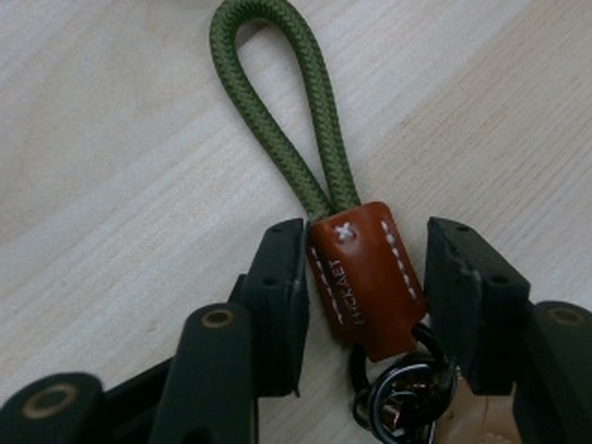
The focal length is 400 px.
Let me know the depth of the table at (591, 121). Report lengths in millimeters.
Approximately 116mm.
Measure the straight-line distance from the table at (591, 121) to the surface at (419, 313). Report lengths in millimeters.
Approximately 86mm.
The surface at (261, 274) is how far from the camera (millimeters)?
Approximately 71mm.
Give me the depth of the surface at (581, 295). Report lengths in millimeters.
Approximately 111mm.
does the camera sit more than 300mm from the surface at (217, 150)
No.
